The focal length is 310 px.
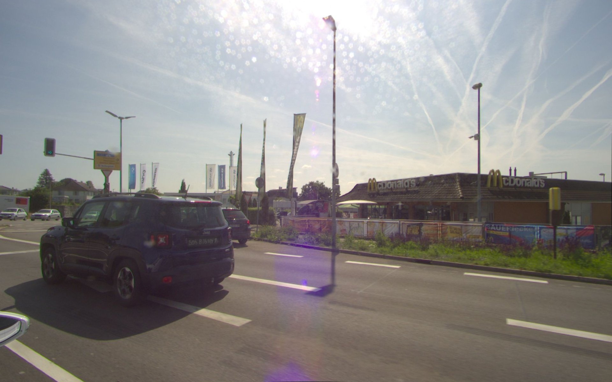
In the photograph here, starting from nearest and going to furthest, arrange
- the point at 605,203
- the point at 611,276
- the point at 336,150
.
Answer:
the point at 611,276 < the point at 336,150 < the point at 605,203

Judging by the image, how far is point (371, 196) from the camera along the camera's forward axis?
2793 cm

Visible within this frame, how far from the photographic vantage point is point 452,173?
21.5 meters

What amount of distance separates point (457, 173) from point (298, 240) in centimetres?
1355

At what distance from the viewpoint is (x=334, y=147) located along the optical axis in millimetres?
12791

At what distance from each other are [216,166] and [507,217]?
3794 cm

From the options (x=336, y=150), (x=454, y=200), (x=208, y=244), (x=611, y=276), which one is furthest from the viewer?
(x=454, y=200)

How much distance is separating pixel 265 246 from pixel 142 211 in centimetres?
765

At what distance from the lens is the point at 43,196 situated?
69.6 meters

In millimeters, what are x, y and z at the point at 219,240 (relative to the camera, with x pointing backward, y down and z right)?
(-4897, 661, -1362)

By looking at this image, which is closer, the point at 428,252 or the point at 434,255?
the point at 434,255

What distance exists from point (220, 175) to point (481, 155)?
1554 inches

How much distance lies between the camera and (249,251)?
35.0 ft

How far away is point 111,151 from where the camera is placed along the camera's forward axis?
1054 inches

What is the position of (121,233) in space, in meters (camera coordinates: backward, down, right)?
(-4.69, 0.54, -2.77)

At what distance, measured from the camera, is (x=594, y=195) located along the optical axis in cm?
2577

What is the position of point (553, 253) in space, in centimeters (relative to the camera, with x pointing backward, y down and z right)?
(-895, 156, 706)

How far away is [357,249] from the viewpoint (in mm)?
10729

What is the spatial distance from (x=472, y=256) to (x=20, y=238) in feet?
58.0

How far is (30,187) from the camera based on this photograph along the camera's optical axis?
6942cm

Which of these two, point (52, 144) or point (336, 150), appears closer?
point (336, 150)

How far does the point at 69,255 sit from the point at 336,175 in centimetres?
943

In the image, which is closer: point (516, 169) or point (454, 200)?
point (454, 200)
